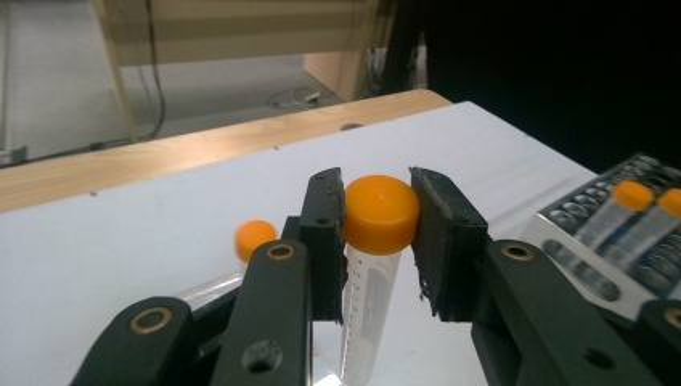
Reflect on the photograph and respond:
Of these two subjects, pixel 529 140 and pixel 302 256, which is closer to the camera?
pixel 302 256

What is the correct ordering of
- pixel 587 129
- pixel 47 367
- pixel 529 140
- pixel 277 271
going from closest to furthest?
pixel 277 271 → pixel 47 367 → pixel 529 140 → pixel 587 129

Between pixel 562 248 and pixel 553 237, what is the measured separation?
0.038 ft

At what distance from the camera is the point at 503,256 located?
71mm

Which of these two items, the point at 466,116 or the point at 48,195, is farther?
the point at 466,116

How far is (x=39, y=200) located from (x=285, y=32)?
55.94 inches

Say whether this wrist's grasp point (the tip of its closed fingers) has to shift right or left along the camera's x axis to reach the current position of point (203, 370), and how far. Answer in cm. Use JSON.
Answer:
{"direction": "left", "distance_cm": 3.4}

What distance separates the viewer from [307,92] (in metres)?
2.15

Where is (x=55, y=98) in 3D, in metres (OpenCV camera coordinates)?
(-1.406, -0.466, 1.705)

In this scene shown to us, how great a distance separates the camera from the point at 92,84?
186.4cm

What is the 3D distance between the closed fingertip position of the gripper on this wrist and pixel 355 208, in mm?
19

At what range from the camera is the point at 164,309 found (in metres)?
0.06

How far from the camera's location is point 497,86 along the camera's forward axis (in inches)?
48.43

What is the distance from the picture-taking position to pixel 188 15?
4.281ft

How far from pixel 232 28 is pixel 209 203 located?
1.32m

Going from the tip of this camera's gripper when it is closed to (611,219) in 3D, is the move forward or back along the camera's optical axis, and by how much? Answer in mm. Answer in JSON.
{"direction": "forward", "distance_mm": 151}

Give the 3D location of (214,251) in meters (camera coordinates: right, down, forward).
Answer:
(-0.112, 0.052, 0.308)

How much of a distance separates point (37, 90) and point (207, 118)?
869 mm

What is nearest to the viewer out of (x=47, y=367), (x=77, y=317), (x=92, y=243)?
(x=47, y=367)

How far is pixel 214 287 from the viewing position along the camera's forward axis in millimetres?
277

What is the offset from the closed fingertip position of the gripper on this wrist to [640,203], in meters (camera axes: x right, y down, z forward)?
(0.201, 0.005, 0.131)

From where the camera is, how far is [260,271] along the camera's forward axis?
6.6 cm

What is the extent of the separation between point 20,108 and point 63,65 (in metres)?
0.53

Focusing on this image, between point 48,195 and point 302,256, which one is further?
point 48,195

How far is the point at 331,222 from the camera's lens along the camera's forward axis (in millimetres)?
77

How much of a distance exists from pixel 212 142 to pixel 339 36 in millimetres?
1440

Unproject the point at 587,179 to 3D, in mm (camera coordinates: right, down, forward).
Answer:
(353, -20, 495)
